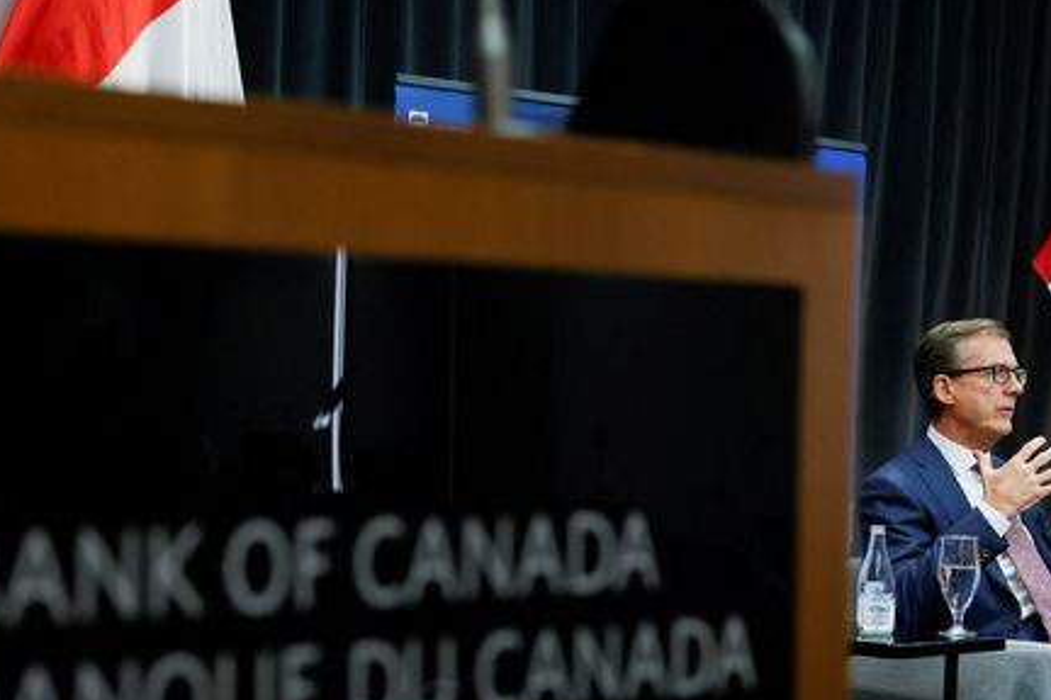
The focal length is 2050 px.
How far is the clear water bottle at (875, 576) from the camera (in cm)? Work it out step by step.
Edges: (875, 524), (875, 643)
Real size ≈ 21.8 cm
Size in pixels = 643 - 524 = 119 px
Distance from the camera = focal length · real size / size in pixels = 2050 · 21.8 / 119 = 375.5 cm
